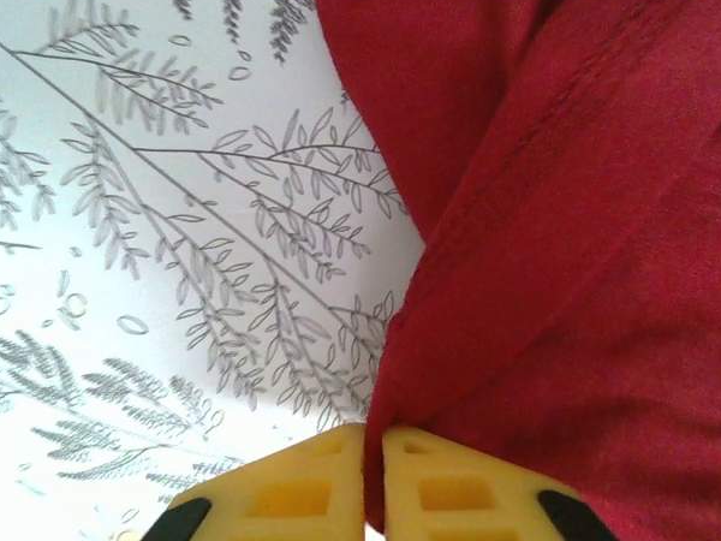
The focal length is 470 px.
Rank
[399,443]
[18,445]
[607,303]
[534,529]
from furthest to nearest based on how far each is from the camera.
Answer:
[18,445], [607,303], [399,443], [534,529]

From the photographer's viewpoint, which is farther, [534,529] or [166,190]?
[166,190]

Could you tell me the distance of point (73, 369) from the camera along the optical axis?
0.123 metres

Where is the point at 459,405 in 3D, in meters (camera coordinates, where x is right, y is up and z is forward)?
(0.023, -0.031, 0.108)

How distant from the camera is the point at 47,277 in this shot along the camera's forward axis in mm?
122

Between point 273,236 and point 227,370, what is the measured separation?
36mm

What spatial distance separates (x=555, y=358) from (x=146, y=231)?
4.08 inches

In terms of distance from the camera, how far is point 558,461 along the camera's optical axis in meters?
0.108

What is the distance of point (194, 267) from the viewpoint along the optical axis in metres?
0.117

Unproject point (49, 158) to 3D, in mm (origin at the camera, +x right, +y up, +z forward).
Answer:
(-79, 29, 119)

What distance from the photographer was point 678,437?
0.105 meters

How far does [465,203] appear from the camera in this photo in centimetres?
9.6

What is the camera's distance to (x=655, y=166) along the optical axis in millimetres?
95

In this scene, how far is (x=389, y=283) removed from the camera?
0.111m

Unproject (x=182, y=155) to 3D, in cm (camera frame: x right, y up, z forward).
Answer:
(-4.4, 2.8, 11.5)

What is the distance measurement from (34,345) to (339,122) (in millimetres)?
100

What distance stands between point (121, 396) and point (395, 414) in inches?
2.94

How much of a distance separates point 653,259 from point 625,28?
48 millimetres

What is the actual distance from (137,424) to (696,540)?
0.139 metres

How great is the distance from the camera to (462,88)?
10.3 cm

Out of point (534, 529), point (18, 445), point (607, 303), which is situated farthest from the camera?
point (18, 445)

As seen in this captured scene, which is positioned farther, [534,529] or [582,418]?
[582,418]

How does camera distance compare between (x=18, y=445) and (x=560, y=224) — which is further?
(x=18, y=445)
